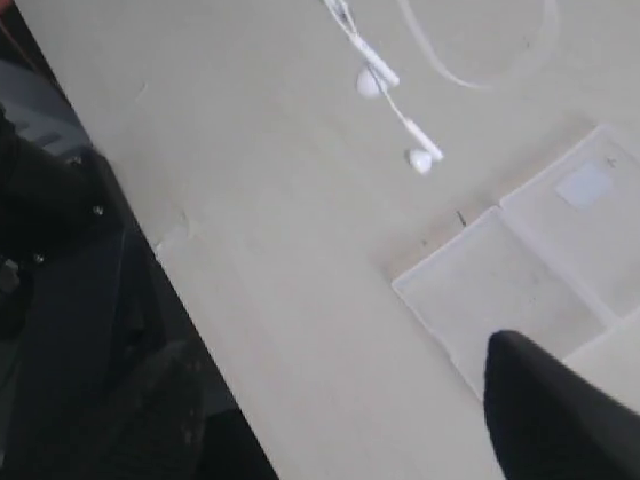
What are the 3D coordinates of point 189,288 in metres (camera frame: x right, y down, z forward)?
(-0.111, 0.041, 0.487)

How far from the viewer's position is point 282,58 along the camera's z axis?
538 mm

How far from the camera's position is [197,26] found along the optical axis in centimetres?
60.2

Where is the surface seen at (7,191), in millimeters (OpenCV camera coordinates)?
(-254, -39, 469)

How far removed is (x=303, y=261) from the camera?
0.45 meters

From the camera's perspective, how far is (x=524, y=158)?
0.41 m

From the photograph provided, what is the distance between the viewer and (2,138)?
0.46 m

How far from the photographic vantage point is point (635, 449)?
73 mm

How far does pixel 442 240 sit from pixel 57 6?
600mm

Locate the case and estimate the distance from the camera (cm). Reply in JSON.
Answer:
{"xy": [508, 288], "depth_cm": 38.4}

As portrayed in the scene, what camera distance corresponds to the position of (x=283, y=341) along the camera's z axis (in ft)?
1.43

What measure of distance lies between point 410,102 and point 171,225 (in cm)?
23.9

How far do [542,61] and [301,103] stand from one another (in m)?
0.20

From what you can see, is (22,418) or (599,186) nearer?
(599,186)

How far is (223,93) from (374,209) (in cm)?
21.1

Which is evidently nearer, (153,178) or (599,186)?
(599,186)

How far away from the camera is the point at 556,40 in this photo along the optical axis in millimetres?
434

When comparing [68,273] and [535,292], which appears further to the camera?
[68,273]
